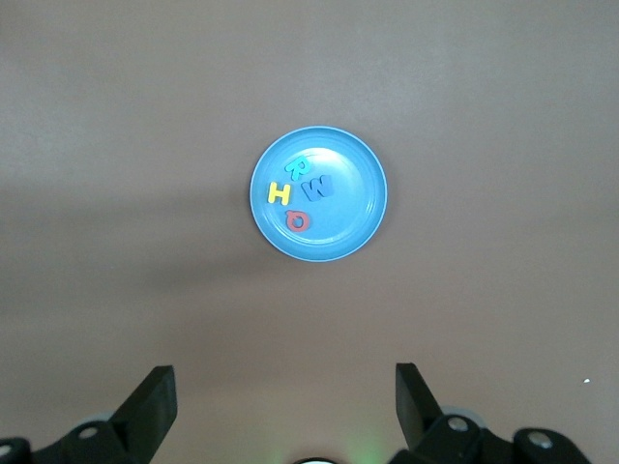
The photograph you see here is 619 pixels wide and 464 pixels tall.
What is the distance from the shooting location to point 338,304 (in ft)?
1.986

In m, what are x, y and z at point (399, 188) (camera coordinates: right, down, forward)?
(0.132, -0.067, 0.561)

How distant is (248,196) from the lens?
1.842ft

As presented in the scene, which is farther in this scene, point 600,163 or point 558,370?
point 558,370

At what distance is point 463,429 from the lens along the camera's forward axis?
10.1cm

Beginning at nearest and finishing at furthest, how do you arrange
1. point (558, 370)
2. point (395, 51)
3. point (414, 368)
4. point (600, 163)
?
point (414, 368)
point (395, 51)
point (600, 163)
point (558, 370)

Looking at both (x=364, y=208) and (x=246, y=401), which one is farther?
(x=246, y=401)

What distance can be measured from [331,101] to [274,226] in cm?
19.8

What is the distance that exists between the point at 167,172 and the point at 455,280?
1.556 feet

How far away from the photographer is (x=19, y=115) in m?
0.528

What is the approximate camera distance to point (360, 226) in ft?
1.837

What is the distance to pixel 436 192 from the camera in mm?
563

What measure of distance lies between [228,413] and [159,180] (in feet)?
1.362

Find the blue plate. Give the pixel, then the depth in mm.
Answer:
[361,224], 559 mm

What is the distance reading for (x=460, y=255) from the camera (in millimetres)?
587

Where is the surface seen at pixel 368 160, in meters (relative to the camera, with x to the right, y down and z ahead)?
(0.082, -0.104, 0.535)

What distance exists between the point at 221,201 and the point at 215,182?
0.098 feet

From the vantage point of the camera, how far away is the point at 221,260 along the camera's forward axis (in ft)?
1.919
